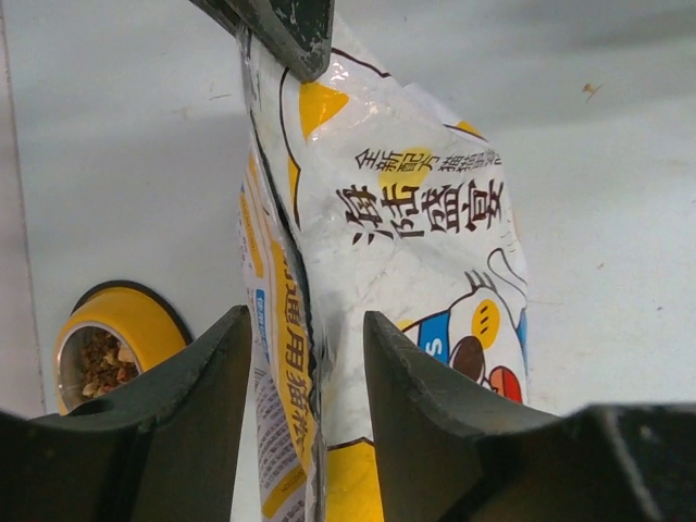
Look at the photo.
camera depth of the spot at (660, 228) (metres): 0.327
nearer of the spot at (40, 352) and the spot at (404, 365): spot at (404, 365)
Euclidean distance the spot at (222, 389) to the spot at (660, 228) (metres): 0.332
